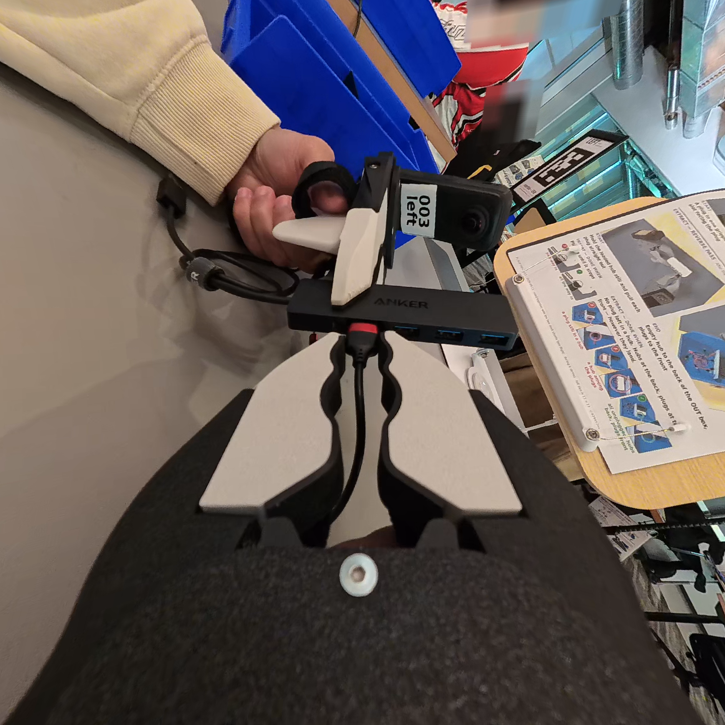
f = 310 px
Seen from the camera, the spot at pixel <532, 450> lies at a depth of 7.5 cm.
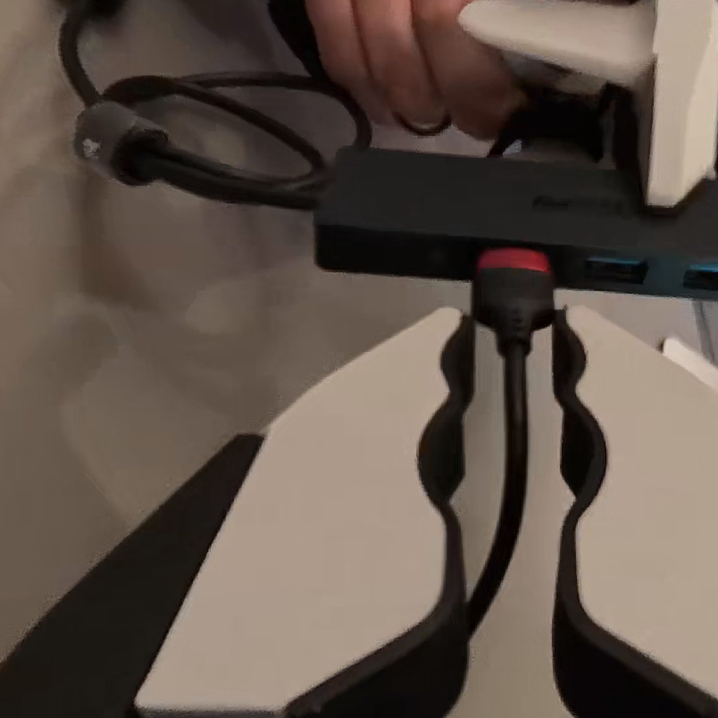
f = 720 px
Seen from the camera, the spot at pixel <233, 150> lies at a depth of 24.7 cm.
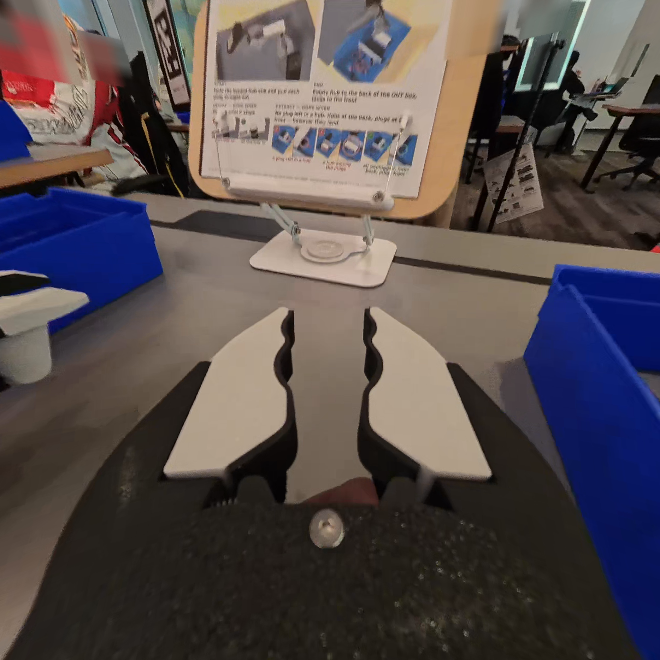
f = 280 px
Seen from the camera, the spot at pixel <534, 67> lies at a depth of 132.3 cm.
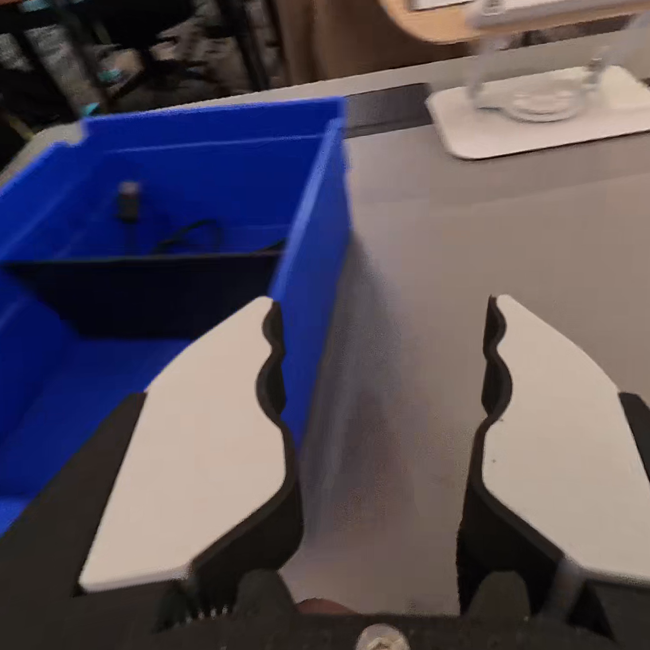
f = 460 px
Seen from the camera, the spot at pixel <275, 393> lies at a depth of 10.4 cm.
